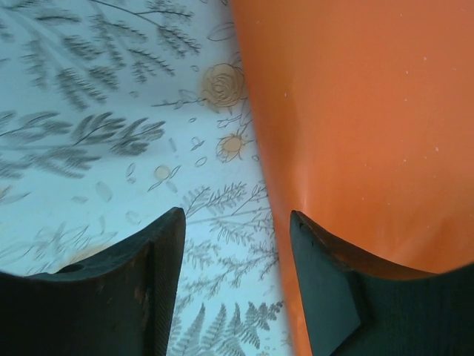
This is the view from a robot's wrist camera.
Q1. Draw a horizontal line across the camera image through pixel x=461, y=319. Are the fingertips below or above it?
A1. Above.

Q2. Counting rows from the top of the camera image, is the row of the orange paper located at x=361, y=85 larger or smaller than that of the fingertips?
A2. Smaller.

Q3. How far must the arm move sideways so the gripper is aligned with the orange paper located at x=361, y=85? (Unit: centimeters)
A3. 8.8 cm to the right.

